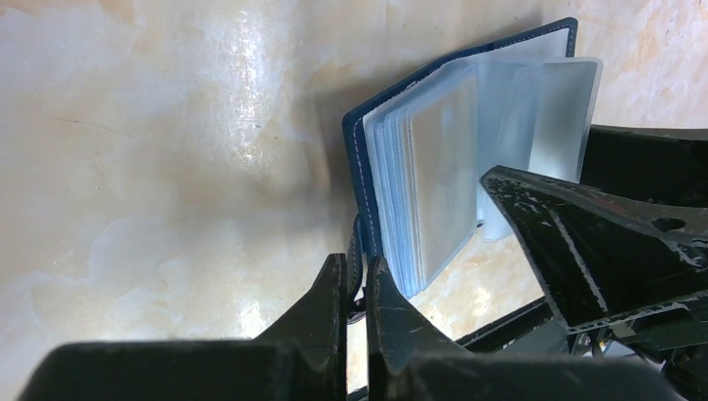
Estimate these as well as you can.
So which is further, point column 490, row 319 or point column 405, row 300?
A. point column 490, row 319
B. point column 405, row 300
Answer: A
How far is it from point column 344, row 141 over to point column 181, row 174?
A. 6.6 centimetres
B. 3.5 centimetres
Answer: A
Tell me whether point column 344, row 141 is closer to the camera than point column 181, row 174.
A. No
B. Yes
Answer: A
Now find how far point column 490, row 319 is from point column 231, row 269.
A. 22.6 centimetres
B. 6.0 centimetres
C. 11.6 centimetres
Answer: A
